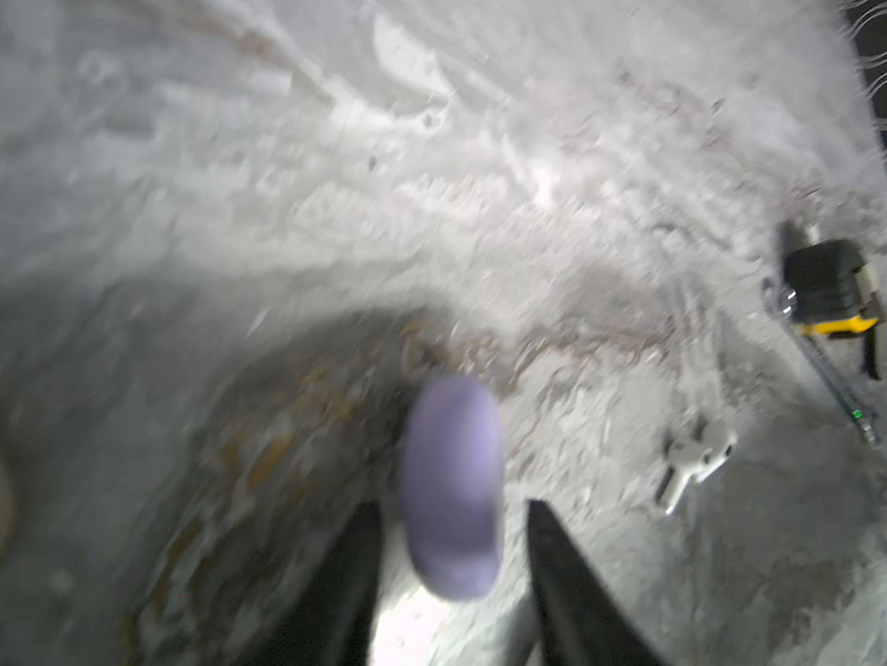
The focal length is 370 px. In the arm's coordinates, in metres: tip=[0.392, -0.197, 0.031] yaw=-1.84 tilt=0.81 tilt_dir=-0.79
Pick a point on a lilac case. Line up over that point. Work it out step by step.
Lilac case: at (450, 490)
Going straight down, the gripper lands at: (454, 527)
Error right in the image ~ -0.007 m
Error up in the image ~ 0.011 m
Image right, in the arm's axes = (cos(yaw), sin(yaw)) = (cos(-1.84), sin(-1.84)) = (-0.266, -0.964)
Image up, in the arm's axes = (-sin(yaw), cos(yaw)) = (0.964, -0.266)
Move = error right * image right + error up * image up = -0.007 * (-0.266, -0.964) + 0.011 * (0.964, -0.266) = (0.012, 0.004) m
New position = tip + move = (0.392, -0.197) + (0.012, 0.004) = (0.404, -0.193) m
Length of the move = sqrt(0.012**2 + 0.004**2) = 0.013 m
Lined up before moving (within 0.02 m)? 0.013 < 0.02, so yes
